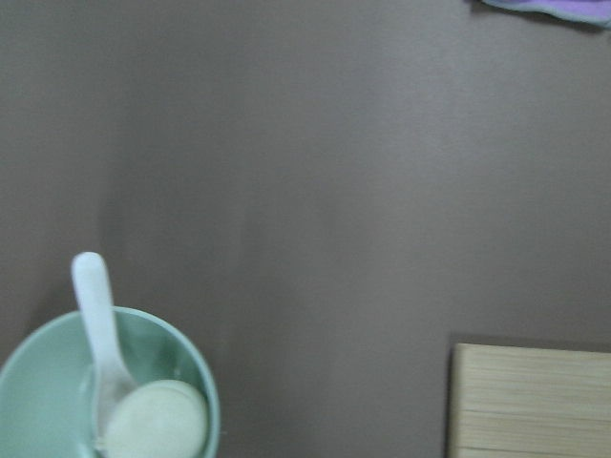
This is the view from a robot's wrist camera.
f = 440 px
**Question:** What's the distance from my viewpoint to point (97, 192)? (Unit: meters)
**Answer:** Estimated at 0.320 m.

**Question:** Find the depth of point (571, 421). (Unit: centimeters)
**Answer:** Approximately 28.6 cm.

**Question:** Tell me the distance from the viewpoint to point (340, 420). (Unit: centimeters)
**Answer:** Roughly 29.6 cm.

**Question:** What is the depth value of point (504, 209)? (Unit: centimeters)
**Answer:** The depth is 31.6 cm.

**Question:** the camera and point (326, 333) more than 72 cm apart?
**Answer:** Nope

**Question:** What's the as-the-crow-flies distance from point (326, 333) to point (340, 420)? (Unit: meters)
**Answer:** It's about 0.058 m.

